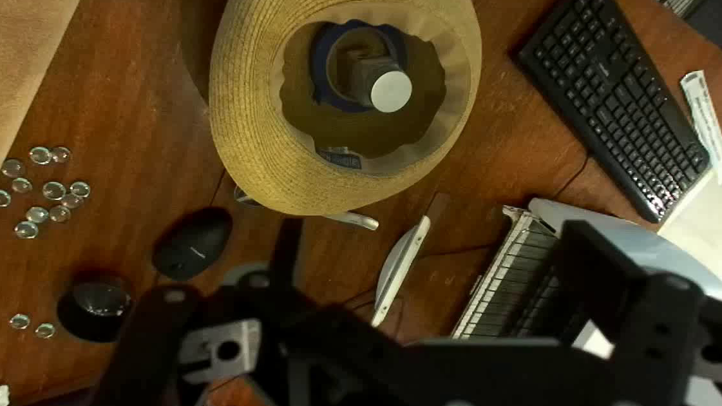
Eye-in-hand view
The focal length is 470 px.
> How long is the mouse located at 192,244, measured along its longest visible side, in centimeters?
10.8 cm.
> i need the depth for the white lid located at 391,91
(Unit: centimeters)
45.7 cm.
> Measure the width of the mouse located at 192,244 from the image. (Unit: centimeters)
6.8 cm.
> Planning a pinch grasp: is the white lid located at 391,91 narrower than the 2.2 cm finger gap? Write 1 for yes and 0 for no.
0
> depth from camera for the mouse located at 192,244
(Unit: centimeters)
55.3 cm.
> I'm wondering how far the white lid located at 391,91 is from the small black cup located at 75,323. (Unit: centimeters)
45.5 cm.
